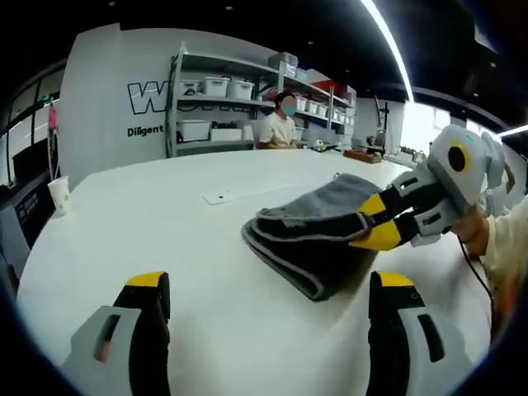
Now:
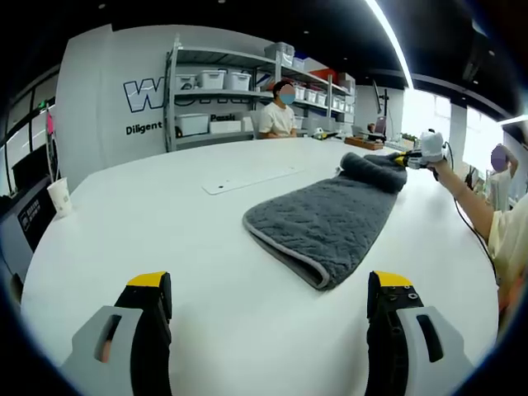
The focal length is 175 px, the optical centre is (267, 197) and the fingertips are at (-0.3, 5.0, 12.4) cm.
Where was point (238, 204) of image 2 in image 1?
[237, 215]
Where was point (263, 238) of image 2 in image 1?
[261, 250]
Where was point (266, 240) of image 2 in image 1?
[265, 252]
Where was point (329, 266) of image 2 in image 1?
[324, 278]
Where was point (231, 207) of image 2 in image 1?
[230, 218]
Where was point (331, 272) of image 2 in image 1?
[325, 284]
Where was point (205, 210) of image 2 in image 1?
[205, 219]
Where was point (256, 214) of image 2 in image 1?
[256, 225]
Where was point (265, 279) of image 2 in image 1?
[262, 289]
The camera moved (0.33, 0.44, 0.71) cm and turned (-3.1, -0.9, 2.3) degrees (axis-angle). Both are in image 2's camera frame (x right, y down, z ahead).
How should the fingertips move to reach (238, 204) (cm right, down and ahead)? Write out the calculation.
In image 1: (237, 215)
Lens distortion: small
Corrected for the turn = (237, 215) rotated by (3.1, 0.9, -2.3) degrees = (240, 207)
Parallax in y = 207 - 204 = 3 px, too small to triangulate
Depth ~ 30.0 cm
Right of the camera ~ -5.1 cm
Down from the camera ~ 1.1 cm
From the fingertips = (right, down, depth) - fingertips = (-5.1, 1.1, 30.0) - (-0.3, 5.0, 12.4) = (-4.8, -3.9, 17.6) cm
Is that point where the fingertips would close? no
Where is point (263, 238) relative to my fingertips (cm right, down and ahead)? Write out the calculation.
In image 1: (261, 250)
Lens distortion: small
Corrected for the turn = (261, 250) rotated by (3.1, 0.9, -2.3) degrees = (266, 240)
Parallax in x = 266 - 263 = 3 px, too small to triangulate
Depth ~ 20.4 cm
Right of the camera = (x - centre x) * depth / focal length = (263 - 267) * 20.4 / 175 = -0.5 cm
Down from the camera = (y - centre y) * depth / focal length = (238 - 197) * 20.4 / 175 = 4.8 cm
From the fingertips = (right, down, depth) - fingertips = (-0.5, 4.8, 20.4) - (-0.3, 5.0, 12.4) = (-0.2, -0.2, 8.0) cm
Is that point where the fingertips would close? no
